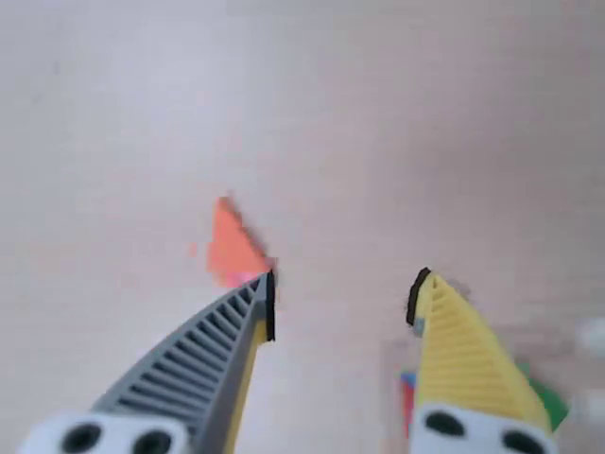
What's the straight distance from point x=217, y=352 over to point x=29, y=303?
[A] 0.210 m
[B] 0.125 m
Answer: [A] 0.210 m
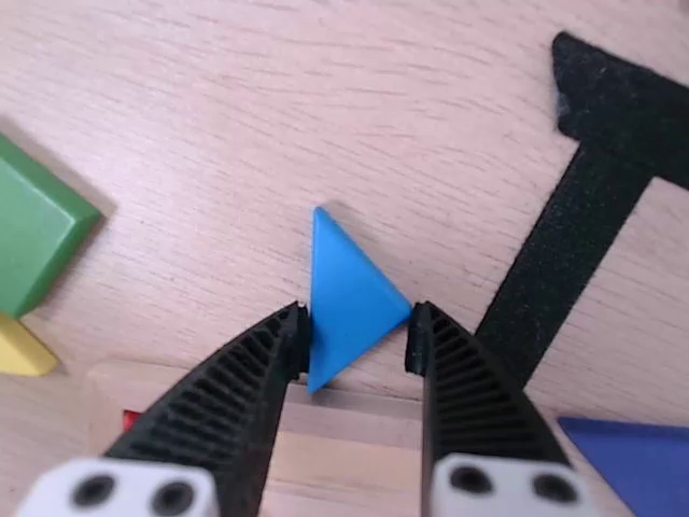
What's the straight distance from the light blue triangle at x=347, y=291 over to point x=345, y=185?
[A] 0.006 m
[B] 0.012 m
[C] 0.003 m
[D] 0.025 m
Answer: [D] 0.025 m
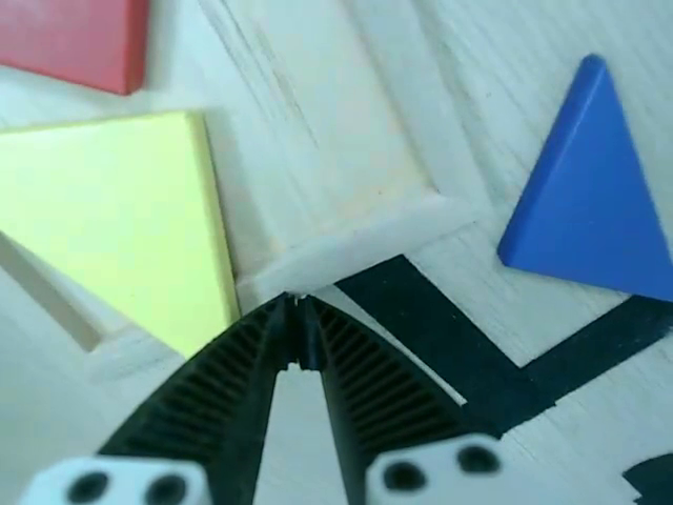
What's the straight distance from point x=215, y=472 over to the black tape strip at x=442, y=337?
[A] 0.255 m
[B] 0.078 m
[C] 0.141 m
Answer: [B] 0.078 m
